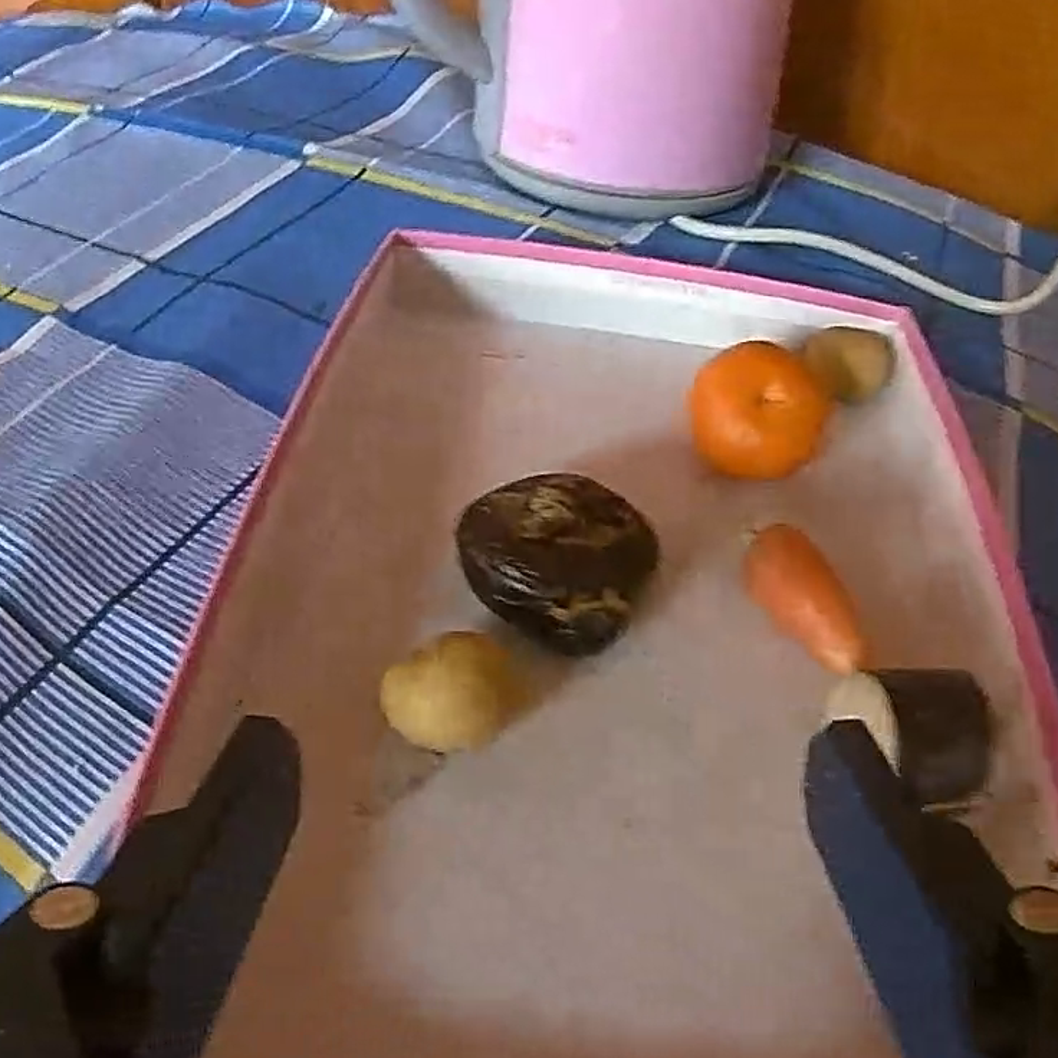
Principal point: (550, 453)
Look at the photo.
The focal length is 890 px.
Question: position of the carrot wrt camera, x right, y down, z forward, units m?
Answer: (0.058, 0.020, 0.214)

